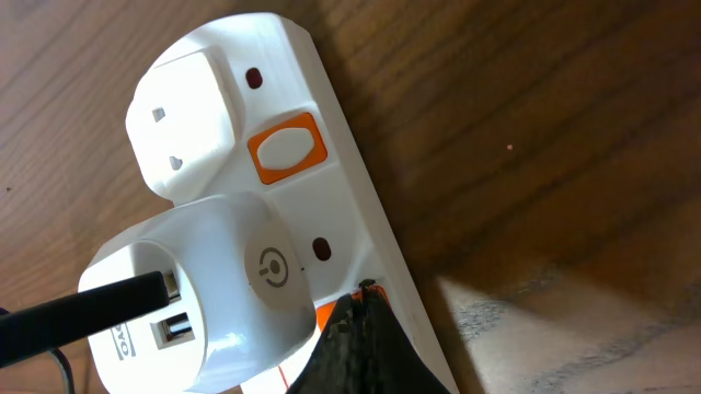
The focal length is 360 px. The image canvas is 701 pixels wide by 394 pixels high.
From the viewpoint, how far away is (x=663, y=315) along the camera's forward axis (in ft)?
0.285

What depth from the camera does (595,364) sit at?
0.095 m

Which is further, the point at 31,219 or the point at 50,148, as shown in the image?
the point at 31,219

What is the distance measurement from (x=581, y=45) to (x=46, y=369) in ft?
1.138

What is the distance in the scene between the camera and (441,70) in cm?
10.5

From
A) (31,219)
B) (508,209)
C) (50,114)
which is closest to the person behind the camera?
(508,209)

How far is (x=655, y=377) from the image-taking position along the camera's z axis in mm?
89

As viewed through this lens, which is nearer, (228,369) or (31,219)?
(228,369)

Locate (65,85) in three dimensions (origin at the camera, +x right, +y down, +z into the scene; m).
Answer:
(-0.157, -0.061, 0.196)

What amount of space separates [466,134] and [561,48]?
0.031m

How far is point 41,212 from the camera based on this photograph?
224 mm

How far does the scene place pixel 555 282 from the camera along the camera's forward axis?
9.7cm

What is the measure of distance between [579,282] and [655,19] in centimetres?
6.6

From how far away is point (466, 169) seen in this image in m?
0.105

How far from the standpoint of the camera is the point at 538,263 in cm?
9.8

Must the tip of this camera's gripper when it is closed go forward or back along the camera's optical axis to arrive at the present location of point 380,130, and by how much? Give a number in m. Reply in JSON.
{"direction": "forward", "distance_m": 0.020}

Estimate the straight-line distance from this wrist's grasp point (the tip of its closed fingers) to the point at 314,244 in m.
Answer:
0.024

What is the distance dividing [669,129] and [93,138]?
0.780 ft

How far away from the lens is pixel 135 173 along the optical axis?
0.176 meters

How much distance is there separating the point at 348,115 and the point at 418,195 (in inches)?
1.40

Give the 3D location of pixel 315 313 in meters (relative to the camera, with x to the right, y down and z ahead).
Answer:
(-0.008, 0.031, 0.094)

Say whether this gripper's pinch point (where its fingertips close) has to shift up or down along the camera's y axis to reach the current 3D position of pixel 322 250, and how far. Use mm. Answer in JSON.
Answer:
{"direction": "up", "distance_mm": 19}

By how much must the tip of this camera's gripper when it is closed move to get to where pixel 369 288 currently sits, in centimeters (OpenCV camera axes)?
(0.6, -1.0, 0.2)

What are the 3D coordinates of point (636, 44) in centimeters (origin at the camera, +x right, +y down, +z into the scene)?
(6.9, -3.6, 8.4)

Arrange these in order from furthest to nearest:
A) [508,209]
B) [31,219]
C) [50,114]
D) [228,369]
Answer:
[31,219] > [50,114] > [508,209] > [228,369]

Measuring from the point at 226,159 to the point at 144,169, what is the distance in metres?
0.037

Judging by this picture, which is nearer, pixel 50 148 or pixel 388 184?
pixel 388 184
